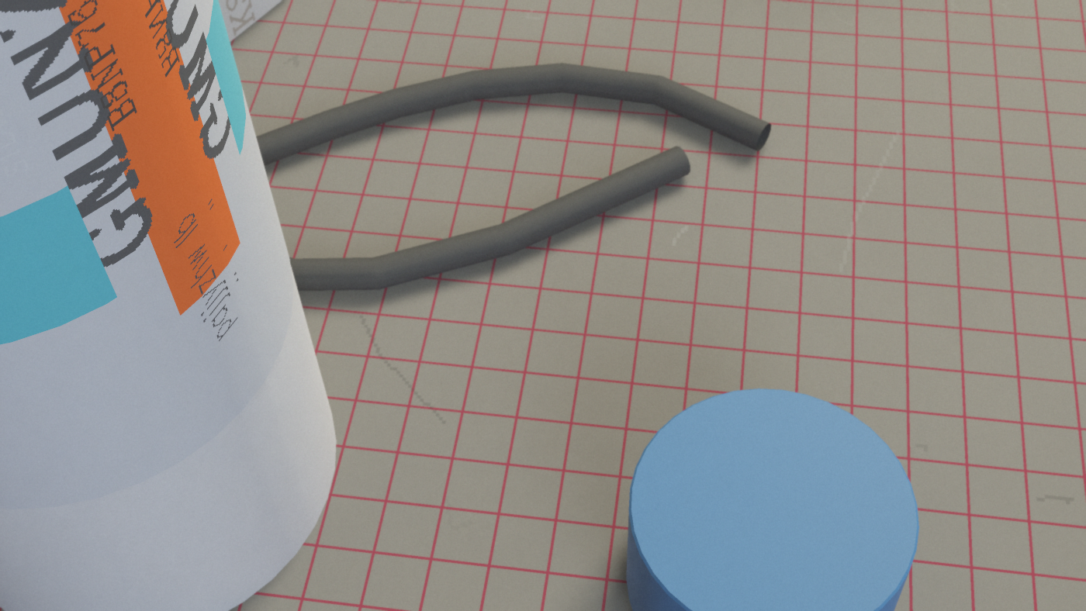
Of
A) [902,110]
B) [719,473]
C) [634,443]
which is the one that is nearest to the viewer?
[719,473]

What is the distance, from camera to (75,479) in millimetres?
168

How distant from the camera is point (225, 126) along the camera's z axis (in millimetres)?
156

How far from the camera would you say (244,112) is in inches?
6.50

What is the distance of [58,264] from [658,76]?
0.147m

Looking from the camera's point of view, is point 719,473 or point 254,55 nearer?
point 719,473

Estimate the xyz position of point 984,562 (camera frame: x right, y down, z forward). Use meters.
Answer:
(0.066, 0.038, 0.207)

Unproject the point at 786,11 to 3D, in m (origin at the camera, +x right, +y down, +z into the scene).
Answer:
(0.049, -0.060, 0.283)

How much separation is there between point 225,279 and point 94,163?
3.1cm

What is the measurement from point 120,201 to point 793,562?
98 millimetres

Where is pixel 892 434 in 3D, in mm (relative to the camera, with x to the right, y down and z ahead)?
(55, 20, 221)

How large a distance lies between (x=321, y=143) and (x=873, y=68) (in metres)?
0.108

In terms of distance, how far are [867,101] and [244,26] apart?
0.409ft

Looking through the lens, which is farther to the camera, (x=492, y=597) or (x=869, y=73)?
(x=869, y=73)

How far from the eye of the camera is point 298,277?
238 millimetres

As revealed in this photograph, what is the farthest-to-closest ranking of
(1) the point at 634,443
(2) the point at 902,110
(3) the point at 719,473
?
(2) the point at 902,110 > (1) the point at 634,443 > (3) the point at 719,473

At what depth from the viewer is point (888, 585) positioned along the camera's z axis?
18.2cm

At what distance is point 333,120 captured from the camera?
0.260 metres

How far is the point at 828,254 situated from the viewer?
0.244 meters

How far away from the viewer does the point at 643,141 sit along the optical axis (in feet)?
0.858

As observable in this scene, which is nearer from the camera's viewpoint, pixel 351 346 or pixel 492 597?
pixel 492 597

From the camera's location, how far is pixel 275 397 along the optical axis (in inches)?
7.37

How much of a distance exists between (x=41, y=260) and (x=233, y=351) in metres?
0.036
